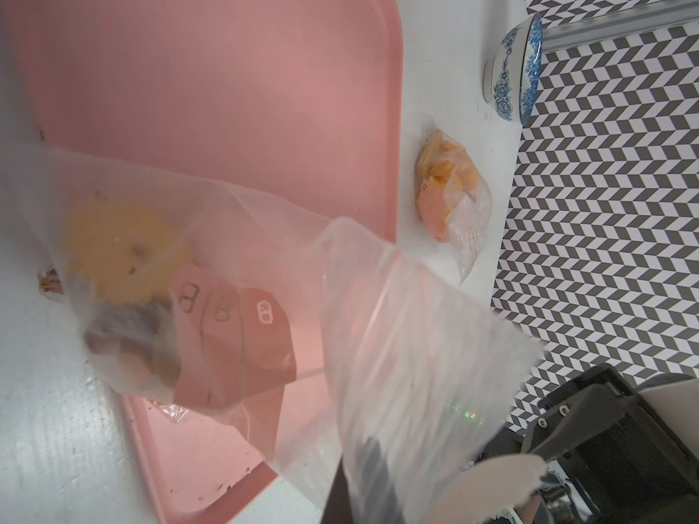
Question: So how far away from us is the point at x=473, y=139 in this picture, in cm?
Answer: That's 47.2 cm.

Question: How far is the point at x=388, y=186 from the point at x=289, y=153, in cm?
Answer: Just about 12.6 cm.

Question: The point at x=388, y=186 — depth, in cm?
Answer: That's 28.9 cm.

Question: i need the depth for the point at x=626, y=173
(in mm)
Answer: Its depth is about 618 mm.

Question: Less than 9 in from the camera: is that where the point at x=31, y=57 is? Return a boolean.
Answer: True

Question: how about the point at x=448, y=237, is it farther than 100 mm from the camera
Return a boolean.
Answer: True

